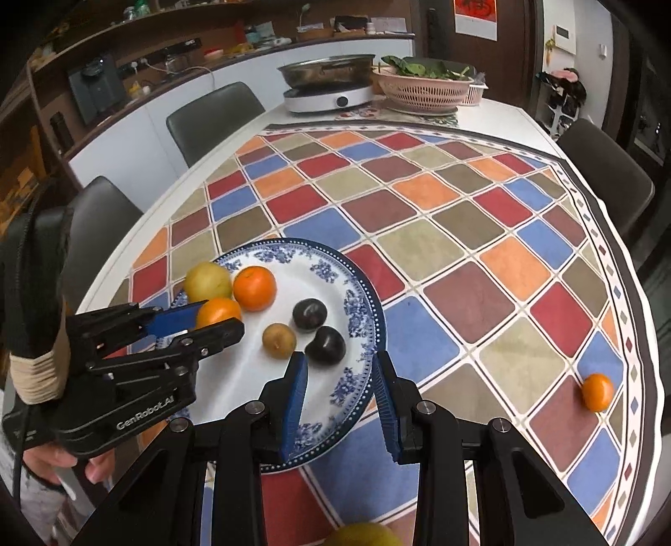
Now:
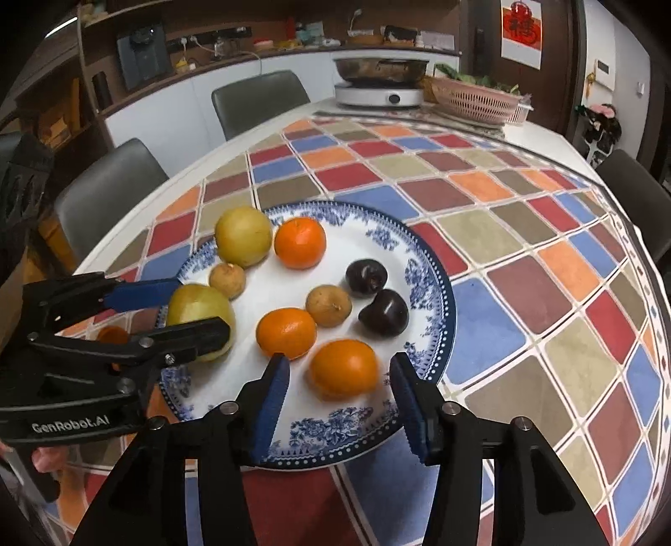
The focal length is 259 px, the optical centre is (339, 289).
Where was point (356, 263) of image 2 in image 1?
[300, 304]
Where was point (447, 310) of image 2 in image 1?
[378, 336]
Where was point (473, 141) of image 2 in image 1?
[422, 137]
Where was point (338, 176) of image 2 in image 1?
[287, 204]
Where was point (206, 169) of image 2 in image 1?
[170, 207]
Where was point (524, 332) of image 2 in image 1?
[458, 342]
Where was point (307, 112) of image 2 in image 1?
[259, 127]
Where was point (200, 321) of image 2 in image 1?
moved
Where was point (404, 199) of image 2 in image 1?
[348, 221]
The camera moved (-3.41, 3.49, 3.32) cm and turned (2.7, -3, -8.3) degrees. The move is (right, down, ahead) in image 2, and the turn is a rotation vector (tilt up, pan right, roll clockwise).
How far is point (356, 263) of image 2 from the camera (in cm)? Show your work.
In image 1: (300, 304)
Lens distortion: small
With the camera's turn undone = (300, 304) rotated by (-2.7, 3, 8.3) degrees = (311, 311)
Disparity in y = 311 - 263 = 48 px
Pixels from centre = 311 - 289 = 22 px
Depth = (focal length * move down - pixels from centre * move ahead) / disparity = (259 * 3.49 - 22 * 3.32) / 48 = (903.91 - 73.04) / 48 = 830.87 / 48 = 17.3 cm
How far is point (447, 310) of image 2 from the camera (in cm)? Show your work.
In image 1: (378, 336)
Lens distortion: too large to triangulate
Estimated depth ≈ 15.0 cm
